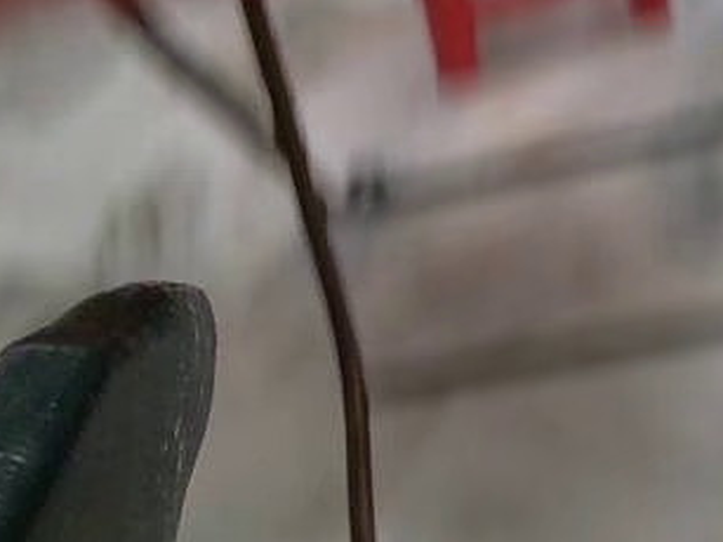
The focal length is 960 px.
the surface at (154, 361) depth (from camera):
3.3 inches.
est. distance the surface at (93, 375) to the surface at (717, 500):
32.3 inches.
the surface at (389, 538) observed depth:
34.7 inches.
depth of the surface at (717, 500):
31.5 inches.
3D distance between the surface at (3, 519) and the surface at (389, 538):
33.6 inches.
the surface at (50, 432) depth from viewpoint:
2.6 inches.
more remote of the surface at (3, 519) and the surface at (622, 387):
The surface at (622, 387).
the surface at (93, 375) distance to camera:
2.9 inches.
